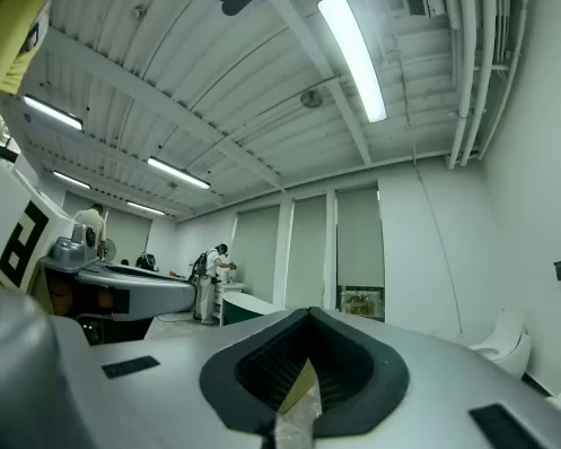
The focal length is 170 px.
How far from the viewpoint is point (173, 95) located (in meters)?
1.644

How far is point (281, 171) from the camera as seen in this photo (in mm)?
3062

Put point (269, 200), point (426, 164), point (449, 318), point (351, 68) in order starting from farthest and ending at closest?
point (269, 200)
point (426, 164)
point (449, 318)
point (351, 68)

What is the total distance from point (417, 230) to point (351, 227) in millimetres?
962

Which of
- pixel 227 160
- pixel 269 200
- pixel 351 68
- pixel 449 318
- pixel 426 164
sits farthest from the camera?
pixel 269 200

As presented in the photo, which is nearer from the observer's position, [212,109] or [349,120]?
[349,120]

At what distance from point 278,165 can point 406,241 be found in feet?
7.657

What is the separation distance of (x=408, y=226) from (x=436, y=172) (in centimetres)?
90.8

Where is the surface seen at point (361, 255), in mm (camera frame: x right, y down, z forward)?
(1162, 445, 2258)

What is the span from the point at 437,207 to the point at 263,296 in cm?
315.5

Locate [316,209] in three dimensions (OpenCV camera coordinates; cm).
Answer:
(62.8, -25.9, 293.3)

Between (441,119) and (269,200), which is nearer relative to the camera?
(441,119)

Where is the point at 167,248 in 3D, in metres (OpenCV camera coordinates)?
(-4.007, 0.815, 5.625)

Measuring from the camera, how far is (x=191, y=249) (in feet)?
17.176

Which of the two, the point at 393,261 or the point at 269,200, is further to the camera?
the point at 269,200

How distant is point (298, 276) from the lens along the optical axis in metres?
2.750

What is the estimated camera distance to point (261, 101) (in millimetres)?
1718

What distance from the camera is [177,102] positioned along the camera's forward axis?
68.87 inches

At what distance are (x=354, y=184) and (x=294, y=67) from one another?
1881 millimetres

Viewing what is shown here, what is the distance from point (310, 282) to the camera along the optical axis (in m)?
2.580

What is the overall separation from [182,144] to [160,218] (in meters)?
4.189

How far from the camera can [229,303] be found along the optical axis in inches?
100.28

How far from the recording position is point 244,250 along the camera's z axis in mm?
3791
